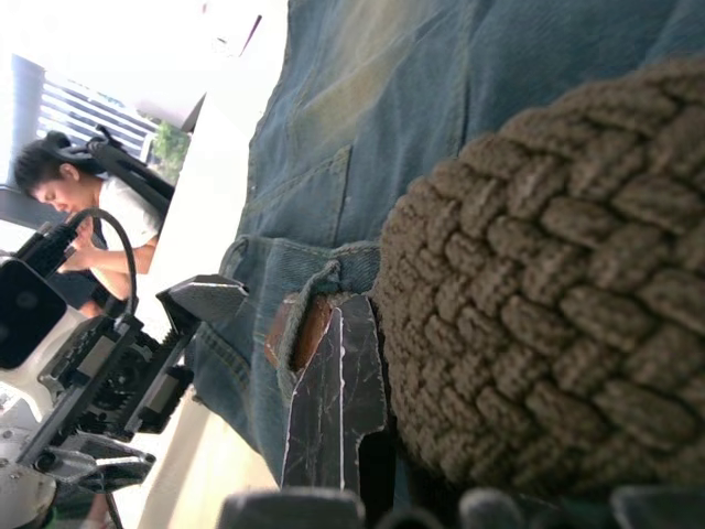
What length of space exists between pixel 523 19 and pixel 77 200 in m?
1.335

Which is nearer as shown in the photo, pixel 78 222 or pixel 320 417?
pixel 320 417

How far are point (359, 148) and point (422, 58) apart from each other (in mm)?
50

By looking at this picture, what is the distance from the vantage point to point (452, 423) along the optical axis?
0.059m

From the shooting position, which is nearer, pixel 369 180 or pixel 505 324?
pixel 505 324

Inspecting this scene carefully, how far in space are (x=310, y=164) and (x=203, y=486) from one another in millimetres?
215

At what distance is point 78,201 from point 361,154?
49.04 inches

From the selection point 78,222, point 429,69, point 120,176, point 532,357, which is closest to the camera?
point 532,357

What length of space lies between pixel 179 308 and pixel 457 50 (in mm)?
174

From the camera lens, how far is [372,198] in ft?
0.621

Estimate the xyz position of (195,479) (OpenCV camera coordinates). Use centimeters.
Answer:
(-10.6, 14.4, 28.6)

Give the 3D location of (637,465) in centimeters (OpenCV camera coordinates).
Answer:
(3.5, 2.5, 5.3)

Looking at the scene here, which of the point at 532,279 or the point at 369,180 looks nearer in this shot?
the point at 532,279

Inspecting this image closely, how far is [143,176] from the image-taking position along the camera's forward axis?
114.2 centimetres

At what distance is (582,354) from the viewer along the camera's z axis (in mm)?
57

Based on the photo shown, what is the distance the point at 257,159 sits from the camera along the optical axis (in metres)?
0.378

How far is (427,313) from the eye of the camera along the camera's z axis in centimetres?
6.4

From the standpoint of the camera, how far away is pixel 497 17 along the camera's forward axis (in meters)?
0.148

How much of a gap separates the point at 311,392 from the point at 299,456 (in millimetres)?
10

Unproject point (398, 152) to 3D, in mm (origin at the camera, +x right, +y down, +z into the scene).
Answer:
(19, -48, 184)

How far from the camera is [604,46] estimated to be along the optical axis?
0.118m

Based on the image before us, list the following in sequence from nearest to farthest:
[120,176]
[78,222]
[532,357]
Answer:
[532,357] → [78,222] → [120,176]

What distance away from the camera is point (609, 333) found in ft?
0.181
